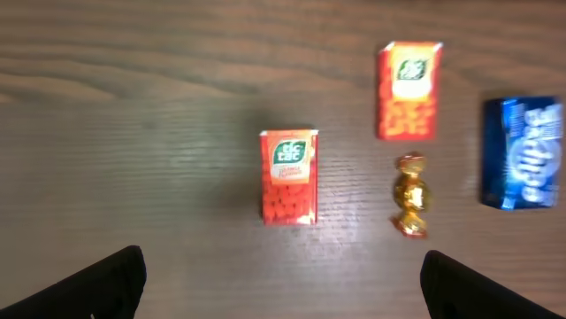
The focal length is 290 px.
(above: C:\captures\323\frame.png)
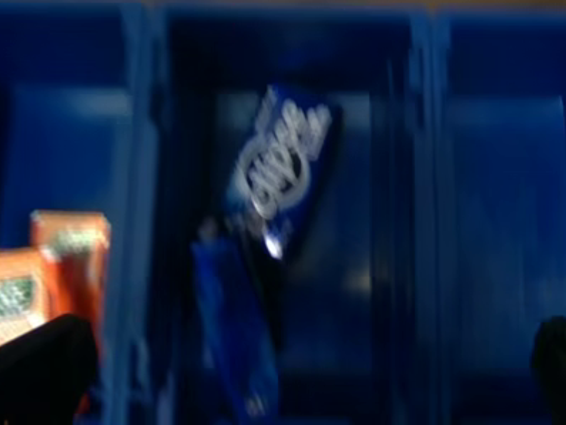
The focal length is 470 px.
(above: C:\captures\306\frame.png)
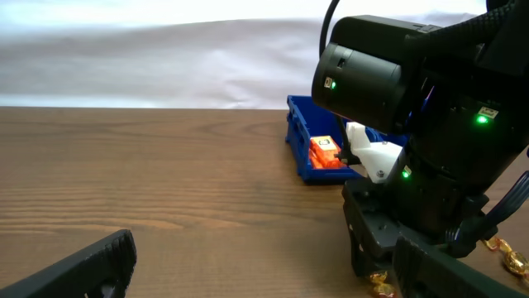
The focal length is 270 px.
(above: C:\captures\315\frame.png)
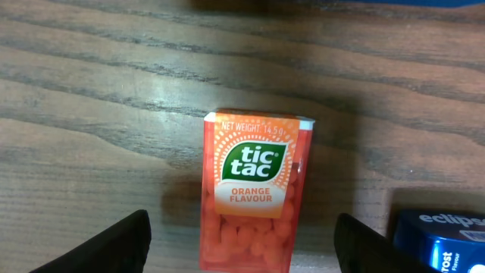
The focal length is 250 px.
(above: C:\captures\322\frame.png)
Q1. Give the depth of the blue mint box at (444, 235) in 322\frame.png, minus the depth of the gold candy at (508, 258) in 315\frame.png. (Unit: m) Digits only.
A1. -0.207

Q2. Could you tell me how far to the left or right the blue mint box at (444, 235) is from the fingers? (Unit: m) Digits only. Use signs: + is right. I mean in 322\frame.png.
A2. 0.073

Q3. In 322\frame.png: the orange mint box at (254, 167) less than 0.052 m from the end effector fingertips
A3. yes

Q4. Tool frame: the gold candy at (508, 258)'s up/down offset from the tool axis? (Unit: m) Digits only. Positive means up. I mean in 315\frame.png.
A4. -0.163

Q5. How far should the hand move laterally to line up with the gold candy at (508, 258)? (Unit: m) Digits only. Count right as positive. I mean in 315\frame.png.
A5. 0.265

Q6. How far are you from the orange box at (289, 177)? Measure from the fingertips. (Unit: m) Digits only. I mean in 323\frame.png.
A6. 0.096

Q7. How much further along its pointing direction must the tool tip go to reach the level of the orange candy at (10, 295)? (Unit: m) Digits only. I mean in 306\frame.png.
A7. 0.058

